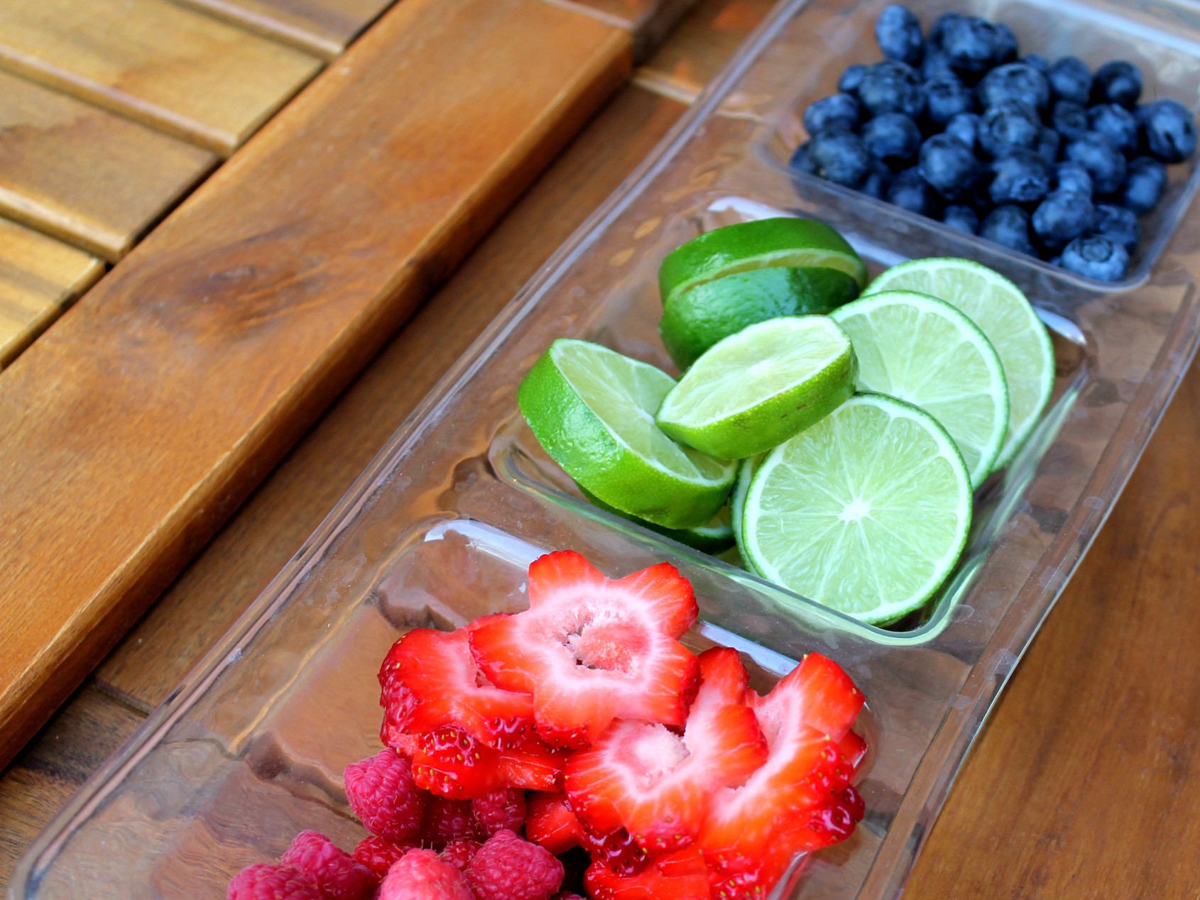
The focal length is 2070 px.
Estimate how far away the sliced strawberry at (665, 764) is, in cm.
40.7
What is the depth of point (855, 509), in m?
0.457
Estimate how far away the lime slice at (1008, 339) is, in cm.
49.7
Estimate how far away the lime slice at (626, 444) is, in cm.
45.3
